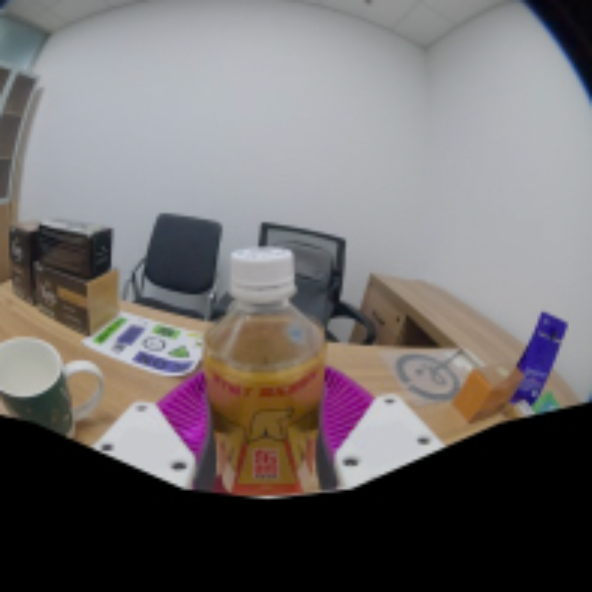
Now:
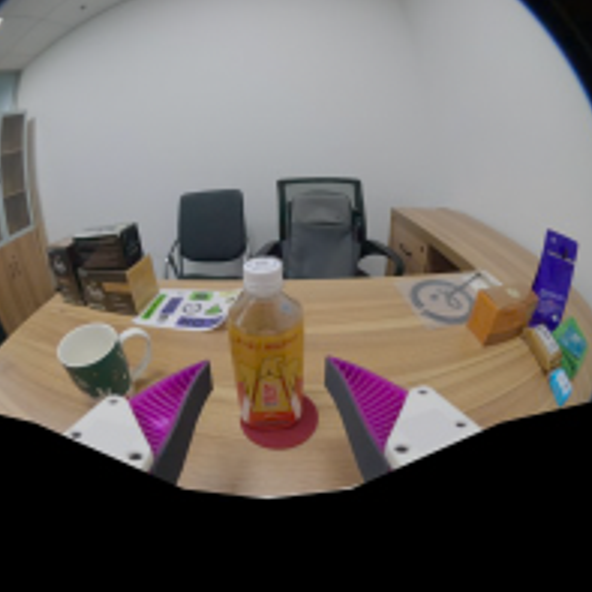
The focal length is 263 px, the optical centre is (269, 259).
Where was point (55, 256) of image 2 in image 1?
[15, 238]
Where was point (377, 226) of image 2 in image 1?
[352, 289]
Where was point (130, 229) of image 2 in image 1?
[103, 234]
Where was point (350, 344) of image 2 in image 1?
hidden
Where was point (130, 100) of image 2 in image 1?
[137, 101]
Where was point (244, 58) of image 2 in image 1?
[260, 90]
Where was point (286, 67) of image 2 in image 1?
[298, 110]
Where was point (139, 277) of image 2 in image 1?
[100, 293]
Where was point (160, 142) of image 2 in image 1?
[153, 153]
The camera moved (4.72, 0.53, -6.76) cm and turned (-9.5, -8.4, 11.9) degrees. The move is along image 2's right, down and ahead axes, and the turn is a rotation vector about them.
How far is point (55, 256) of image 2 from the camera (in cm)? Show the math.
In image 1: (15, 238)
Lens distortion: too large to triangulate
Depth ≈ 44.0 cm
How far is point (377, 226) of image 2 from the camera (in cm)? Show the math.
In image 1: (352, 289)
Lens distortion: too large to triangulate
Depth ≈ 161.9 cm
